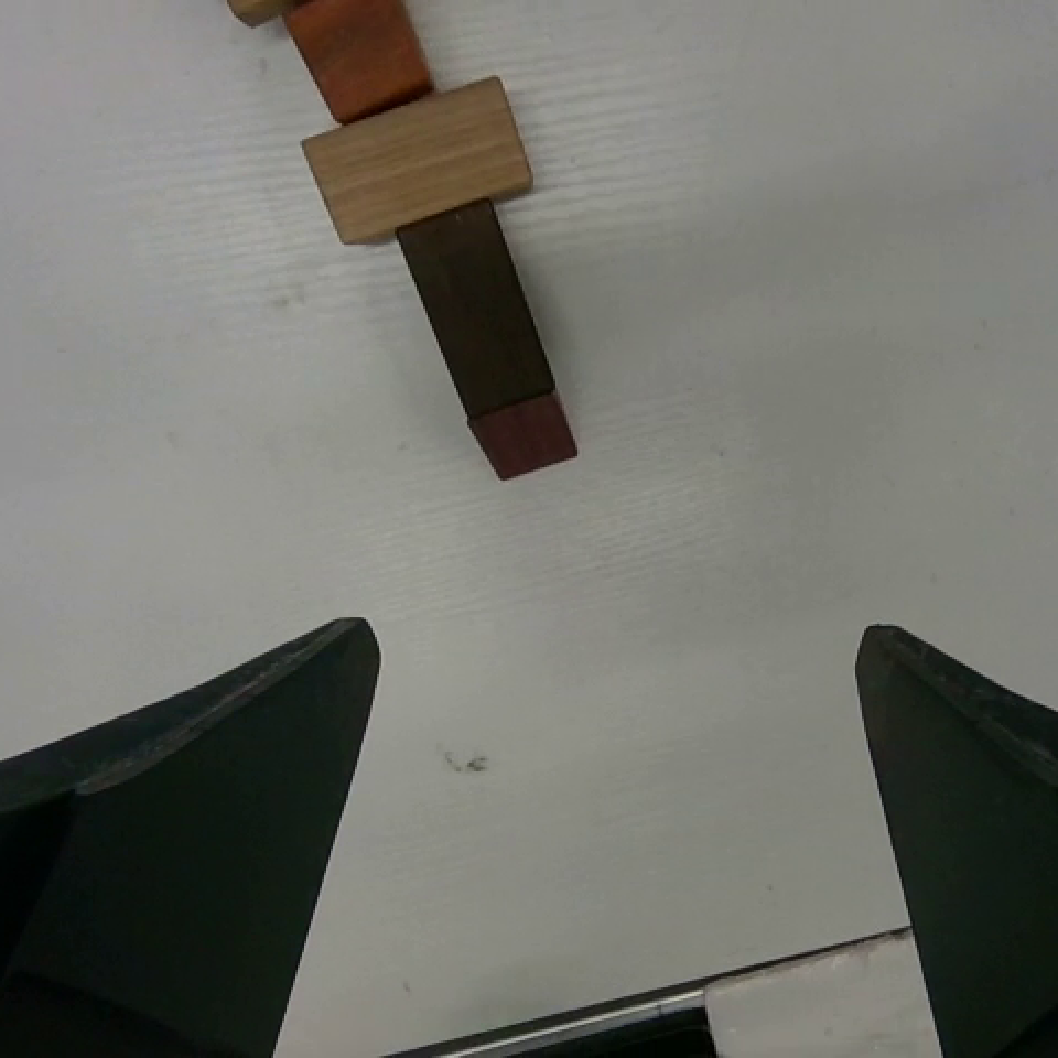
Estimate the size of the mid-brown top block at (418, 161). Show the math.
Real size: about 5.8 cm
Edges: (323, 193), (515, 130)
Apparent size = sqrt((515 - 323)^2 + (193 - 130)^2) = 202 px
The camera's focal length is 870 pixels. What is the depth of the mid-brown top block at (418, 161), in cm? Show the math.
Distance = focal length * real size / apparent size = 870 * 5.8 / 202 = 25.0 cm
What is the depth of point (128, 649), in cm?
31.0
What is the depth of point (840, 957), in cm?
39.7
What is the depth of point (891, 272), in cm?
30.1
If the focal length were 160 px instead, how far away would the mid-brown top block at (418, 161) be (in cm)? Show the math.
Distance = focal length * real size / apparent size = 160 * 5.8 / 202 = 4.6 cm
